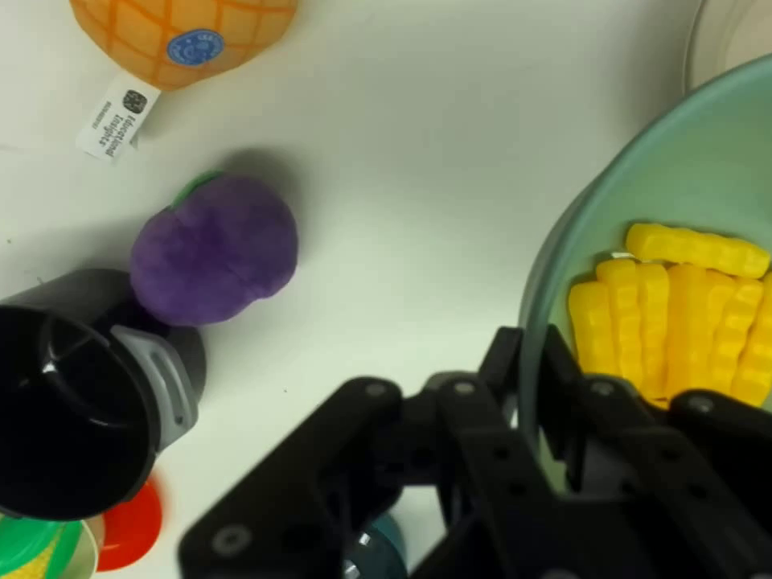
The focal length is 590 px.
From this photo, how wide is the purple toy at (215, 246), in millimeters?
~82 millimeters.
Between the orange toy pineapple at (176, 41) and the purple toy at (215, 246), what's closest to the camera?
The orange toy pineapple.
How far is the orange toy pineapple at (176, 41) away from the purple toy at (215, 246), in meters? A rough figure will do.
~0.09 meters.
